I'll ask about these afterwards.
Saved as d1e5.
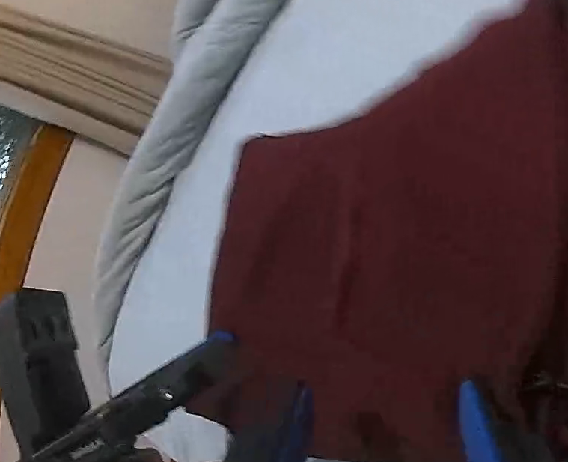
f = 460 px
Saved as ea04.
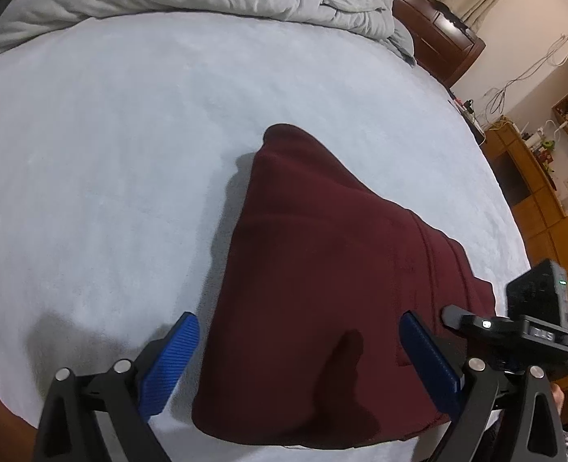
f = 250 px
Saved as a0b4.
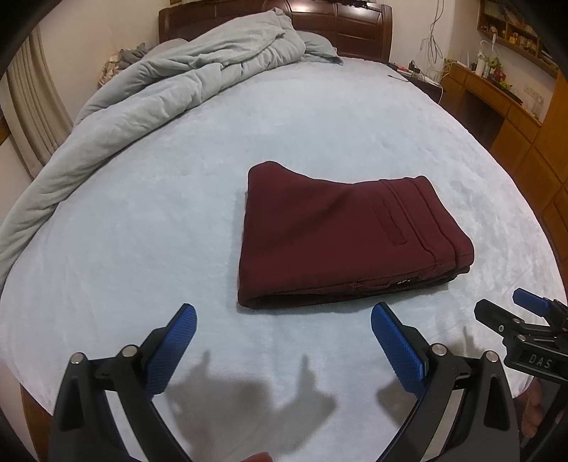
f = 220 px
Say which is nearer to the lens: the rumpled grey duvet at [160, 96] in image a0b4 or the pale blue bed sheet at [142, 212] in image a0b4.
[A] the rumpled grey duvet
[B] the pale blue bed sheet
B
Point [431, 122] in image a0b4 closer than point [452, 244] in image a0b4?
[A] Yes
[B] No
B
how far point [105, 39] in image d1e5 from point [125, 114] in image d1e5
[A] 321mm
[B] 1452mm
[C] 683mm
A
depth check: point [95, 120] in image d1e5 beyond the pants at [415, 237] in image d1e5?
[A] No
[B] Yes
B
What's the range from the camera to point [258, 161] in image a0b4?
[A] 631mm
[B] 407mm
B
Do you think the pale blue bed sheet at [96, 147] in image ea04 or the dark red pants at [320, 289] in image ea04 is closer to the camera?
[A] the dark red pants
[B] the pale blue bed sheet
A
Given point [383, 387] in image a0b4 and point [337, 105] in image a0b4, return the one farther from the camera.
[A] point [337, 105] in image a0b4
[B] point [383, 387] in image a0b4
A
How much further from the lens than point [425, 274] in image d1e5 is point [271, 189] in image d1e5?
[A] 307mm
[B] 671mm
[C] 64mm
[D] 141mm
D
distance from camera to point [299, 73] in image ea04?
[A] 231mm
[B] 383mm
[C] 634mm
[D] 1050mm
B
